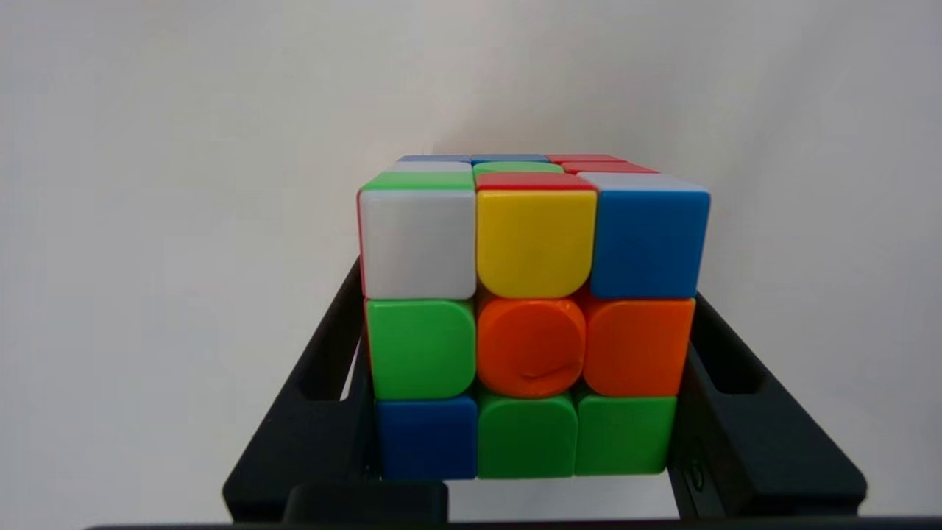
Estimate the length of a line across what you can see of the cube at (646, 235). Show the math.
True size ≈ 1.9 cm
Edges: (595, 235), (704, 235)
Apparent size = 704 − 595 = 109 px
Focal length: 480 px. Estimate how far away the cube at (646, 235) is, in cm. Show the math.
Distance from the camera = focal length × true size / apparent size = 480 × 1.9 / 109 = 8.4 cm
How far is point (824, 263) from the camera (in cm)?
15.9
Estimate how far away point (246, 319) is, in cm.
17.2
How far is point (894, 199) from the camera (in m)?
0.151
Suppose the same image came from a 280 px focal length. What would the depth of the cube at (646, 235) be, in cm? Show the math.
Distance from the camera = focal length × true size / apparent size = 280 × 1.9 / 109 = 4.9 cm
